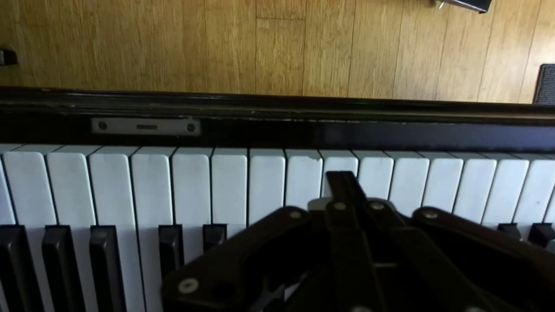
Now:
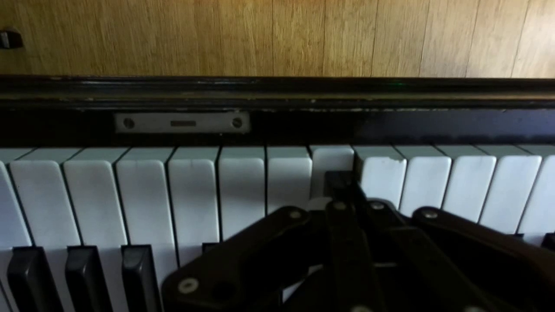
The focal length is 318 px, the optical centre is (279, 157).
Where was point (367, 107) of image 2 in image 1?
[295, 118]
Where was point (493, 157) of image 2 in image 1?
[392, 159]
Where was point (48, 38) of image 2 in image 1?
[42, 57]
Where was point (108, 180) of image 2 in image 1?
[82, 169]
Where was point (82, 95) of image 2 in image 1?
[66, 103]
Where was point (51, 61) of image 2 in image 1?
[43, 78]
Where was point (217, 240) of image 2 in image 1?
[170, 223]
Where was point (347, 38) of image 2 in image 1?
[325, 65]
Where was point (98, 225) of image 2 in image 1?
[72, 207]
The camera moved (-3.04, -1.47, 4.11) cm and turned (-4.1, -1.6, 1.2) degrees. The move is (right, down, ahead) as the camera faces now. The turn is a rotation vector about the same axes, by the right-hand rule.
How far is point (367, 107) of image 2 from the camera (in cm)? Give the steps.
In image 1: (295, 118)
Lens distortion: small
Corrected for the turn = (295, 118) rotated by (4.1, 1.6, -1.2) degrees = (303, 94)
Disparity in x = 303 - 367 = -64 px
Pixels from centre = 303 - 279 = 24 px
Depth = (focal length * move right - pixels from centre * move ahead) / disparity = (318 * (-3.04) - 24 * 4.11) / (-64) = (-966.72 - 98.64) / (-64) = -1065.36 / (-64) = 16.6 cm
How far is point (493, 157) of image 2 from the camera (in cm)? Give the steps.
In image 1: (392, 159)
Lens distortion: small
Corrected for the turn = (392, 159) rotated by (4.1, 1.6, -1.2) degrees = (402, 134)
Disparity in x = 402 - 493 = -91 px
Pixels from centre = 402 - 279 = 123 px
Depth = (focal length * move right - pixels from centre * move ahead) / disparity = (318 * (-3.04) - 123 * 4.11) / (-91) = (-966.72 - 505.53) / (-91) = -1472.25 / (-91) = 16.2 cm
